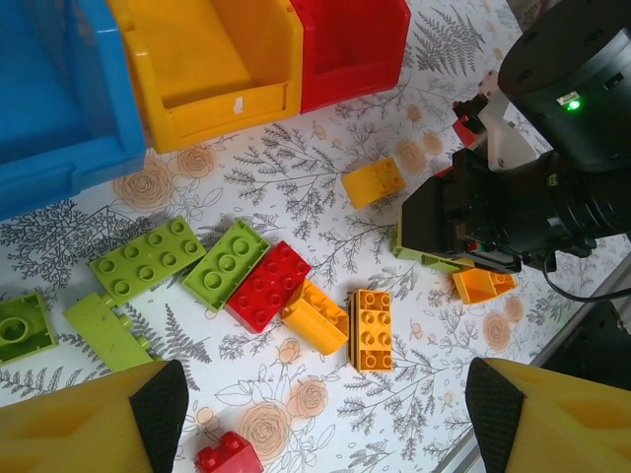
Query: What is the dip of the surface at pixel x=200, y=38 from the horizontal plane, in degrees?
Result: 1
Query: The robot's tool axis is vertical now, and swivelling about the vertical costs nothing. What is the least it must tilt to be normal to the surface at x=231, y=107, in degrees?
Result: 47
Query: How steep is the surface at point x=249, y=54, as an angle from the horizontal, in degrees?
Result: 87
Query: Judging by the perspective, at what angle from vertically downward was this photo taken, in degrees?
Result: 31
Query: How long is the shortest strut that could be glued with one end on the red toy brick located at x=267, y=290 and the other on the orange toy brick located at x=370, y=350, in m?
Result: 0.05
